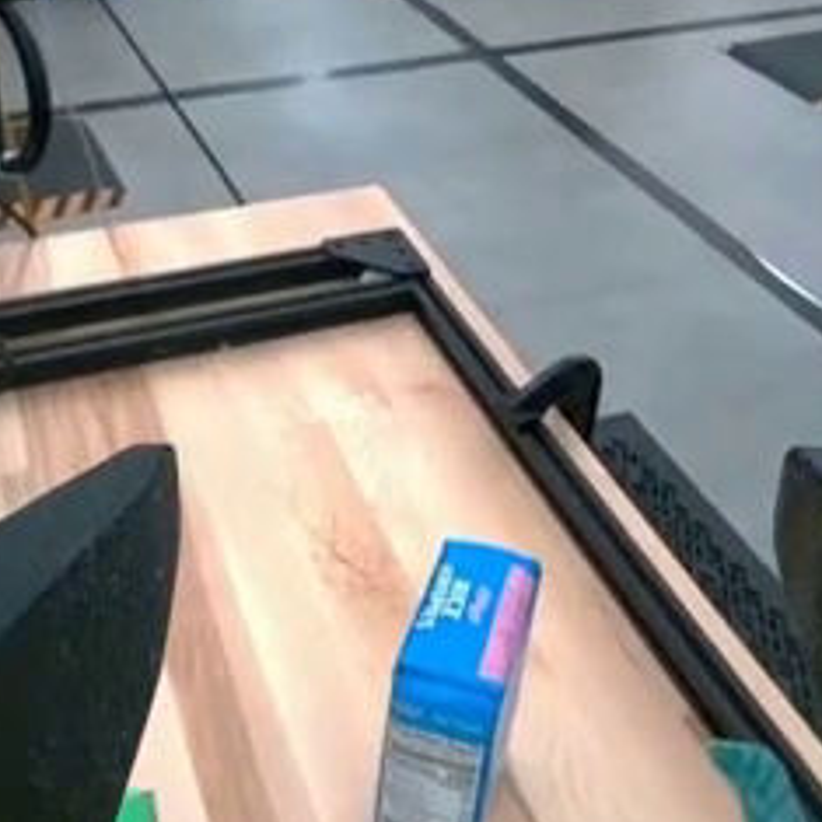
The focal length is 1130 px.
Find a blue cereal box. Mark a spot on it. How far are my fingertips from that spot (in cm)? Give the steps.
Where the fingertips would meet: pixel (488, 493), depth ≈ 10.9 cm
Blue cereal box: pixel (459, 662), depth ≈ 39.2 cm
Forward = object depth − fingertip depth = 39.2 − 10.9 = 28.3 cm
Right of the fingertips ≈ 1.8 cm
Down from the fingertips ≈ 10.7 cm
Total distance = √(forward² + right² + down²) = √(28.3² + 1.8² + 10.7²) = 30.3 cm
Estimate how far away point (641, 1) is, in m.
3.77
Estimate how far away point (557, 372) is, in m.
0.67
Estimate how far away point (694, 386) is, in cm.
206.3
